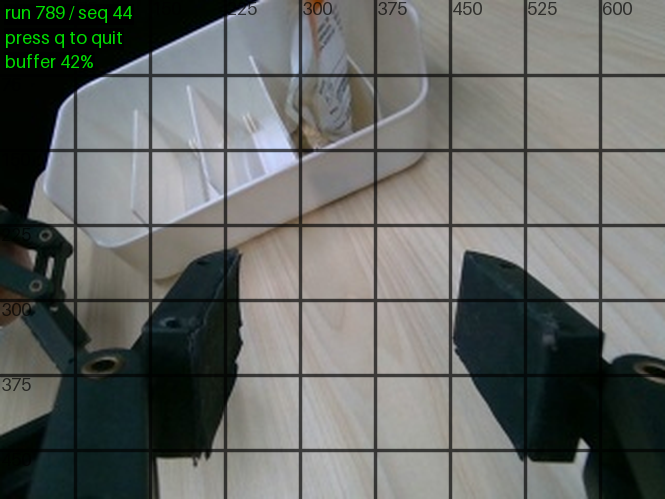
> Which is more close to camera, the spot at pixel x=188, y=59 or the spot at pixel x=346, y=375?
the spot at pixel x=346, y=375
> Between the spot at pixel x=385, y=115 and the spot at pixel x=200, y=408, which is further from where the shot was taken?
the spot at pixel x=385, y=115
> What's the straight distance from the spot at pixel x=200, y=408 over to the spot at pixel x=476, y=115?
303 millimetres
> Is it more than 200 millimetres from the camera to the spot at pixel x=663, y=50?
yes
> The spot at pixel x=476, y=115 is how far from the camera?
322 millimetres
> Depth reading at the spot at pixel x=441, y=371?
216 millimetres
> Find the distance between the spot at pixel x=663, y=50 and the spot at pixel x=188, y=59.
328 millimetres
